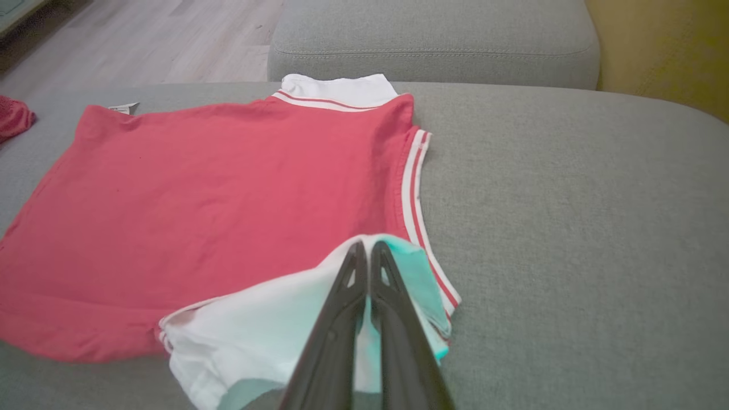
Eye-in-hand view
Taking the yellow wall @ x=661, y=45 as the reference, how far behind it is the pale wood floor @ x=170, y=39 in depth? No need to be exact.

870 mm.

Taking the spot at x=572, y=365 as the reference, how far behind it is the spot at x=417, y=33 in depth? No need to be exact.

247 mm.

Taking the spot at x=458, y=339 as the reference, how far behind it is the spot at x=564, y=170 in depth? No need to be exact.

58 mm.

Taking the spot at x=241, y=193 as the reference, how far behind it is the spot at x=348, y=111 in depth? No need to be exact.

47 mm.

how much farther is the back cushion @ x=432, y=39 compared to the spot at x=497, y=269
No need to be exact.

212 mm.

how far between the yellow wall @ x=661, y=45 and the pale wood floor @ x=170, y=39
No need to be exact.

1648 mm.

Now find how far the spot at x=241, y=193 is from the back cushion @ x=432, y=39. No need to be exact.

368 mm.

